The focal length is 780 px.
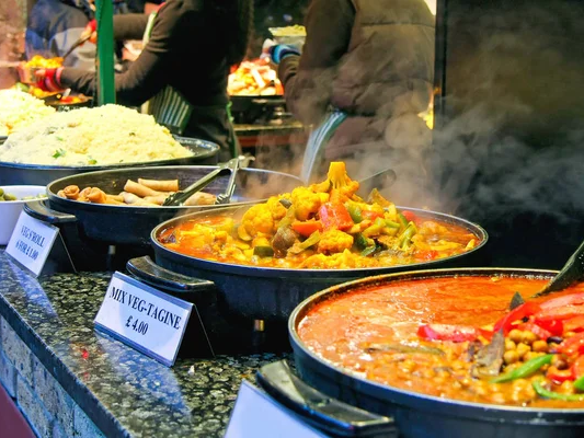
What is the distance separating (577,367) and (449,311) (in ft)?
0.99

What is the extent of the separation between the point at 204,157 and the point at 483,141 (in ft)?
3.48

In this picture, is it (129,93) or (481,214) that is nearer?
(481,214)

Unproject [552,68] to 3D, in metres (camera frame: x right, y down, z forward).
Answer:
(0.68, -0.39, 2.05)

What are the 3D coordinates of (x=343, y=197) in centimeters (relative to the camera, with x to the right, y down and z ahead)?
(12, -5, 179)

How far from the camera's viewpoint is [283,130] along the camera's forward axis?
680cm

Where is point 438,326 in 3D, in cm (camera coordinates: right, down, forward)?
(22, 16, 115)

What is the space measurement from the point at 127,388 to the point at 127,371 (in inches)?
3.1

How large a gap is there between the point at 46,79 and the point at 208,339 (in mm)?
3953

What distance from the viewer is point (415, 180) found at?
9.27 feet

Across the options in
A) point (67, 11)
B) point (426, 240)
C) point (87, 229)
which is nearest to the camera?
point (426, 240)

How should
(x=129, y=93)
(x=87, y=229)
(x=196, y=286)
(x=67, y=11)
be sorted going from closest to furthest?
(x=196, y=286), (x=87, y=229), (x=129, y=93), (x=67, y=11)

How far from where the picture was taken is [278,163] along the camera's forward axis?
6667mm

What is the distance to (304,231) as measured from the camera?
1.69m

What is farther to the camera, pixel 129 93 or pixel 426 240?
pixel 129 93

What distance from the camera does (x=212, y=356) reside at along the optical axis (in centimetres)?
163

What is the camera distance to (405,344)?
3.70ft

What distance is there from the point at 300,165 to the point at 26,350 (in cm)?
385

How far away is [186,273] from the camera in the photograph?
1570 millimetres

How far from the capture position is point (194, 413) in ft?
4.56

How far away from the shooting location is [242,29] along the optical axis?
470 centimetres

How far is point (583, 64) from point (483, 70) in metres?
0.30
